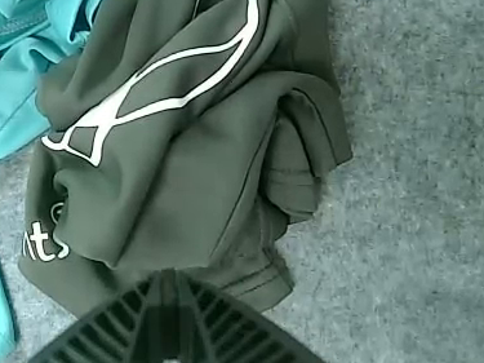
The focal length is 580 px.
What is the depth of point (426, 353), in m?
0.26
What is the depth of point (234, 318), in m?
0.12
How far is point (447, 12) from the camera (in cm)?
23.9
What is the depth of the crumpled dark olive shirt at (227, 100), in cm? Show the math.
Real size ≈ 11.4 cm
Edge pixels: (39, 106), (340, 98)
Size in pixels = sqrt((340 - 39)^2 + (106 - 98)^2) = 301 px
Distance = focal length * real size / size in pixels = 580 * 11.4 / 301 = 22.0 cm
